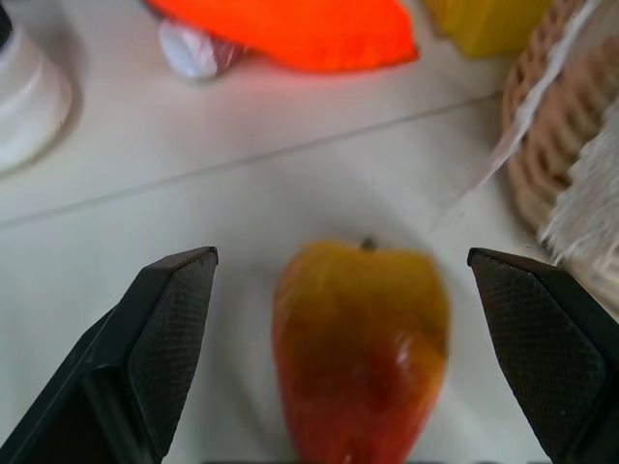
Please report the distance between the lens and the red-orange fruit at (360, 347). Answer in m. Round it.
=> 0.10 meters.
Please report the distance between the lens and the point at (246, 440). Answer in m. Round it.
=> 0.12 meters.
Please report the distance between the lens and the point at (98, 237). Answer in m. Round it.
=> 0.16 meters.
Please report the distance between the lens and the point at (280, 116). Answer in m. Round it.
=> 0.21 meters.
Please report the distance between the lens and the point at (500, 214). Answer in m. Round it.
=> 0.17 meters.
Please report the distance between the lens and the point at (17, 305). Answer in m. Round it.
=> 0.15 meters.
